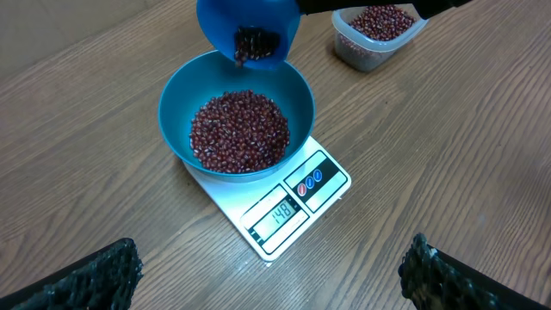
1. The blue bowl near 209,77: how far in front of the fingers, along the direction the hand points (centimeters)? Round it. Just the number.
29
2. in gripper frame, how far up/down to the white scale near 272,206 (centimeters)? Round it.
down by 13
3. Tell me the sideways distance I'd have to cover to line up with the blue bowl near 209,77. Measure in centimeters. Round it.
left by 8
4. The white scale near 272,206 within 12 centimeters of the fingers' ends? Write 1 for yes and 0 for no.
0
